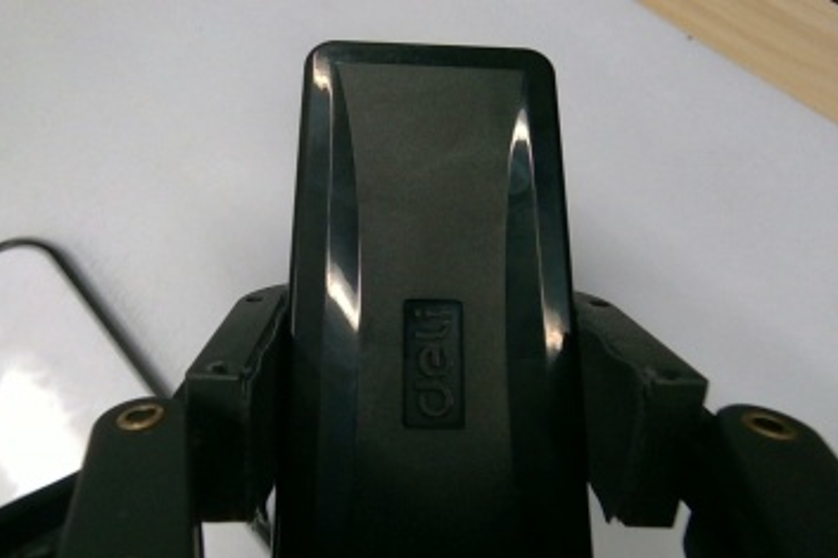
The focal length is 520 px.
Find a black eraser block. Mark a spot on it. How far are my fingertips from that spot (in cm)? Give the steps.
Where the fingertips would meet: pixel (408, 314), depth ≈ 11.2 cm
Black eraser block: pixel (428, 312), depth ≈ 7.7 cm
Forward = object depth - fingertip depth = 7.7 - 11.2 = -3.5 cm
Right of the fingertips ≈ 0.0 cm
Down from the fingertips ≈ -0.2 cm
Total distance = √(forward² + right² + down²) = √((-3.5)² + 0.0² + (-0.2)²) = 3.5 cm
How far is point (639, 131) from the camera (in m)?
0.197
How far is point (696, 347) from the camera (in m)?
0.163
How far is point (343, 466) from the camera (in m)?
0.071
